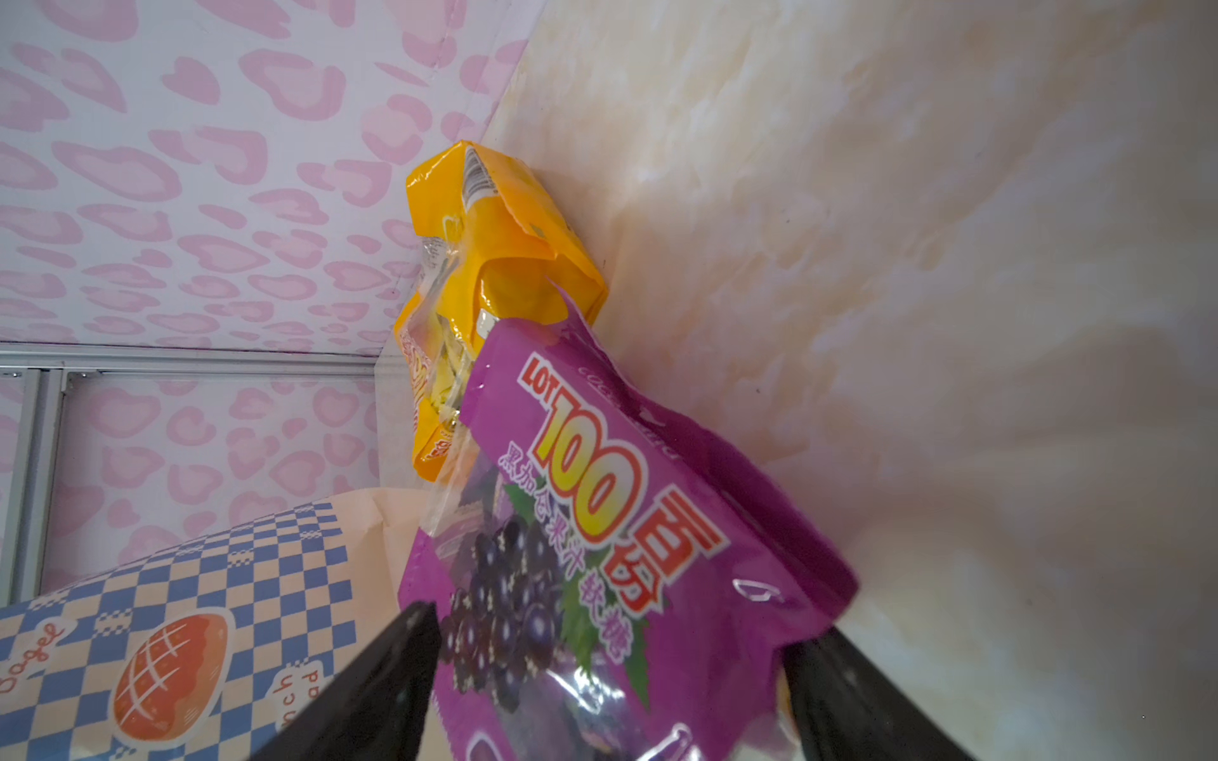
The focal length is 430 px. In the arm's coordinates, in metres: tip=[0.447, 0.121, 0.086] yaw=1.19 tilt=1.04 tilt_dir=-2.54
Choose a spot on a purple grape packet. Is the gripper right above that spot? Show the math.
Purple grape packet: pixel (594, 560)
Where the gripper would land: (619, 618)
Offset right in the picture ~ -0.011 m
Offset up in the picture ~ 0.009 m
Picture right, in the arm's axes = (cos(yaw), sin(yaw)) = (cos(1.19), sin(1.19)) = (0.372, 0.928)
Picture up, in the arm's axes = (-sin(yaw), cos(yaw)) = (-0.928, 0.372)
Move = offset right * picture right + offset up * picture up = -0.011 * (0.372, 0.928) + 0.009 * (-0.928, 0.372) = (-0.012, -0.007) m
Target = tip + move = (0.447, 0.121) + (-0.012, -0.007) = (0.435, 0.114) m
Distance to move = sqrt((-0.012)**2 + (-0.007)**2) = 0.014 m
Lined up (within 0.02 m)? 0.014 < 0.02, so yes
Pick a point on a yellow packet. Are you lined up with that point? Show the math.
Yellow packet: pixel (487, 283)
Where the gripper would land: (619, 618)
Offset right in the picture ~ -0.095 m
Offset up in the picture ~ 0.092 m
Picture right, in the arm's axes = (cos(yaw), sin(yaw)) = (cos(1.19), sin(1.19)) = (0.372, 0.928)
Picture up, in the arm's axes = (-sin(yaw), cos(yaw)) = (-0.928, 0.372)
Move = offset right * picture right + offset up * picture up = -0.095 * (0.372, 0.928) + 0.092 * (-0.928, 0.372) = (-0.121, -0.054) m
Target = tip + move = (0.447, 0.121) + (-0.121, -0.054) = (0.326, 0.067) m
Distance to move = sqrt((-0.121)**2 + (-0.054)**2) = 0.133 m
Lined up (within 0.02 m)? 0.133 >= 0.02, so no
